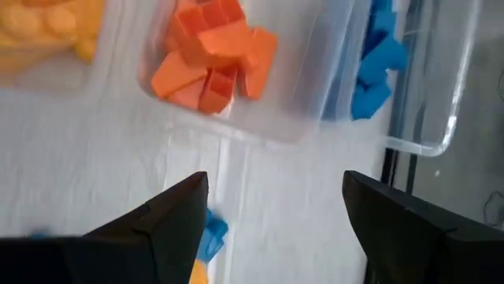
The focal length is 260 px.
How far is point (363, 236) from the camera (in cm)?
9.1
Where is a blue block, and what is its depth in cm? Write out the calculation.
Position in the image: (370, 99)
Edge pixels: (368, 88), (373, 114)
Size in pixels = √((373 - 368)² + (114 - 88)²) = 26 px
Actual size ≈ 4.2 cm
Depth = focal length · actual size / size in pixels = 260 · 4.2 / 26 = 42.0 cm
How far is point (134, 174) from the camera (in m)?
0.34
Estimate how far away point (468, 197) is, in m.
0.64
